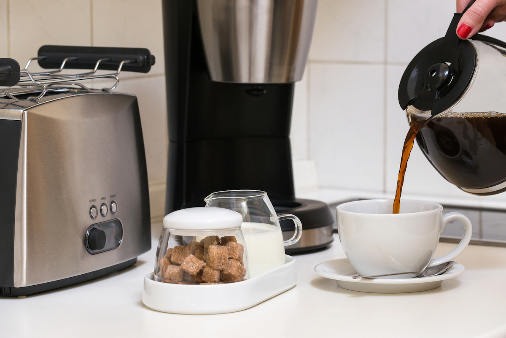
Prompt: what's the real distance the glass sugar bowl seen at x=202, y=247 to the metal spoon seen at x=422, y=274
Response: about 9 inches

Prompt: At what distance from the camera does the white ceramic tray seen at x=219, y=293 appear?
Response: about 32 inches

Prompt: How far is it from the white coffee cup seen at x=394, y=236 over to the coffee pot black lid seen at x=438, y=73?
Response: about 7 inches

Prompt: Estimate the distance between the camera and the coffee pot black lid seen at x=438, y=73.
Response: about 34 inches

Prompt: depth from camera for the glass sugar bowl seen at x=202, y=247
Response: about 33 inches

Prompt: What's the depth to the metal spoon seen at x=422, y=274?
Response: about 35 inches

